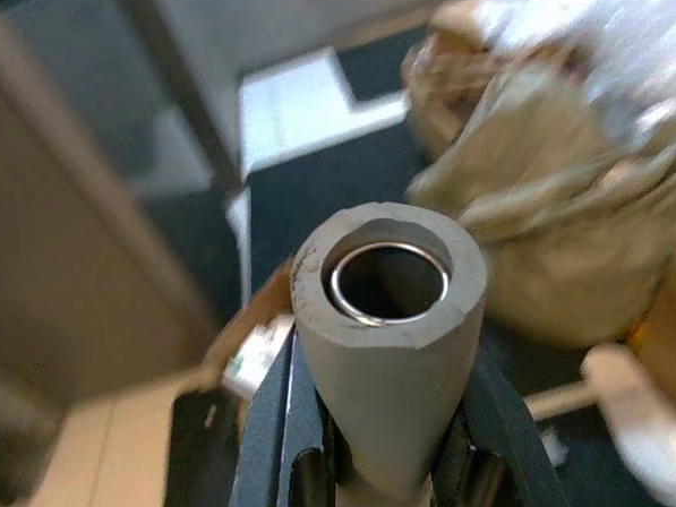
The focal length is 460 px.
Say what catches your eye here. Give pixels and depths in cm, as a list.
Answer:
- grey broom handle [386,358]: 6.0 cm

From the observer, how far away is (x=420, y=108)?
1.34 m

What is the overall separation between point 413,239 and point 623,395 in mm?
996

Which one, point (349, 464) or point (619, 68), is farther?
point (619, 68)

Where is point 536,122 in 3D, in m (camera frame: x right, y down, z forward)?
(0.355, -0.234, 0.814)

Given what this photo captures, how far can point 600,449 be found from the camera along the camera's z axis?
2.724 feet

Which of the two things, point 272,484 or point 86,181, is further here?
point 86,181

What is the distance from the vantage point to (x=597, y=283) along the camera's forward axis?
2.611 ft

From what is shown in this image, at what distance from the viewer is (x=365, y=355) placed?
60 millimetres

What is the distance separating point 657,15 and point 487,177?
0.47 meters

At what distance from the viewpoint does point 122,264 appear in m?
0.92

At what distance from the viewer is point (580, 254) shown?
781mm

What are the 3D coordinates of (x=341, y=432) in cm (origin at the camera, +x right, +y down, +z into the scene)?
(0.1, 2.9, 7.3)

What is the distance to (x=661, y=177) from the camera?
718mm

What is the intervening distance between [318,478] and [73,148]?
85.3 centimetres

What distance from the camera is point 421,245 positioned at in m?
0.07

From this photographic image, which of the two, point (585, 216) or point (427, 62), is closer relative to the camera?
point (585, 216)
